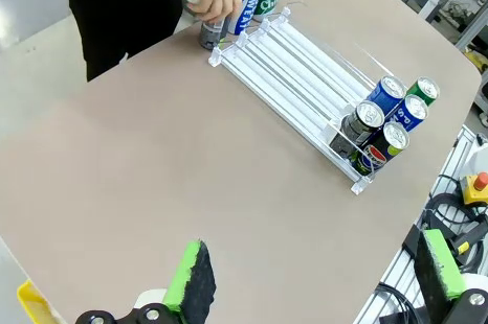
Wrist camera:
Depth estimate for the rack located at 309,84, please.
76.7 centimeters

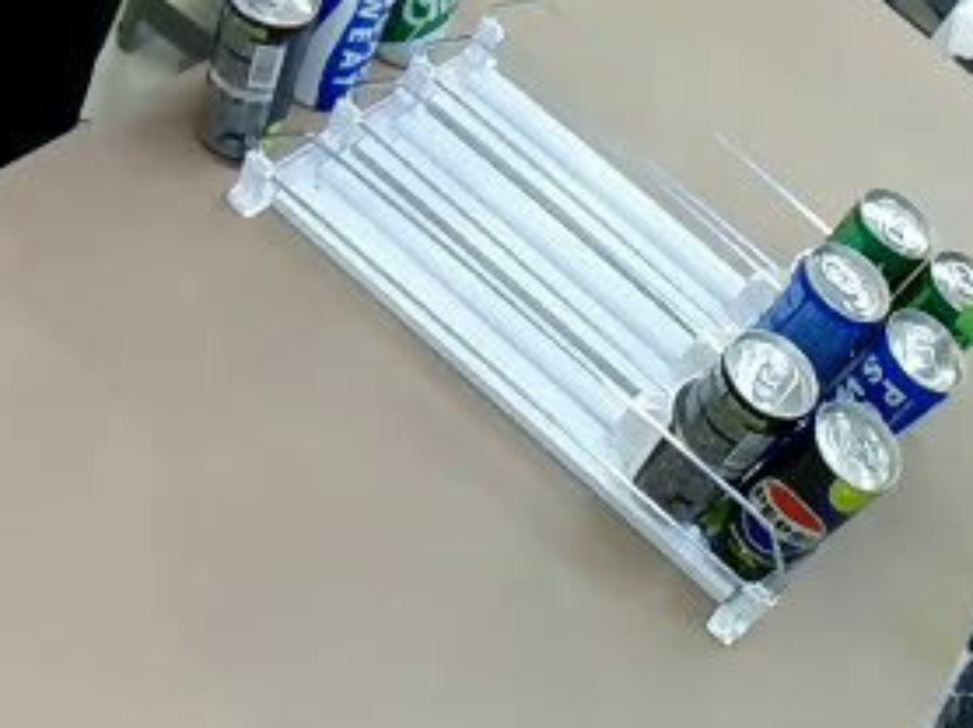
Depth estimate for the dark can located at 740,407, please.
60.6 centimeters

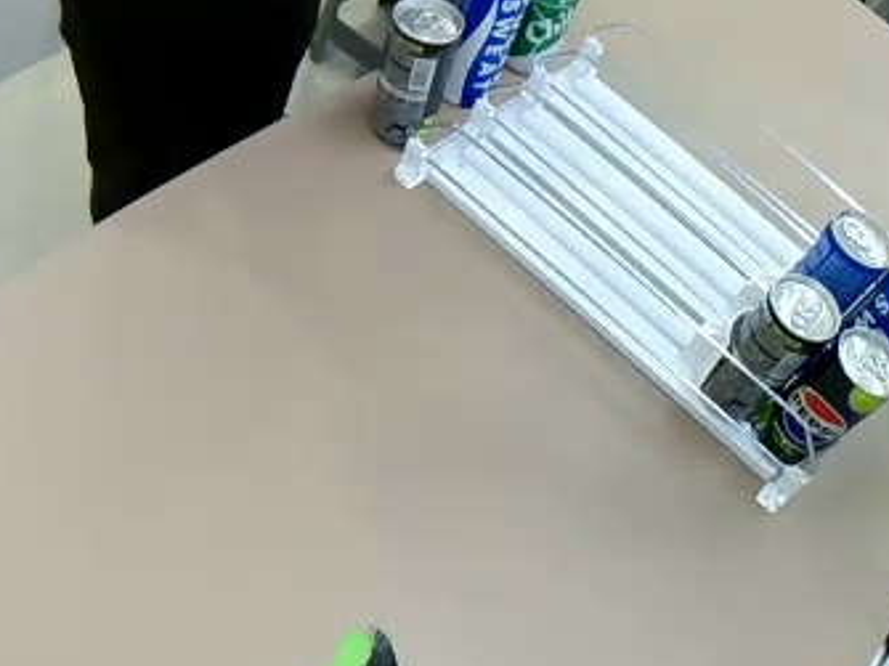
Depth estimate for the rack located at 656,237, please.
76.4 centimeters

